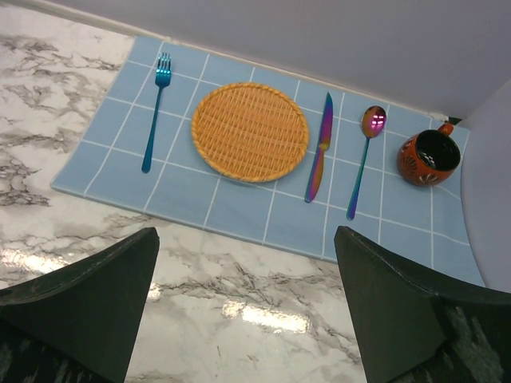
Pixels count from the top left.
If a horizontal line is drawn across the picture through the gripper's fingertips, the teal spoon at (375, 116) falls above it.
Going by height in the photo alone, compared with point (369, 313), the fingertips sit higher.
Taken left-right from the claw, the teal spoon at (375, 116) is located 20.3cm to the right.
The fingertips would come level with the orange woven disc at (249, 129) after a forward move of 31.0cm.
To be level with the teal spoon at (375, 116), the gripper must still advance 34.6cm.
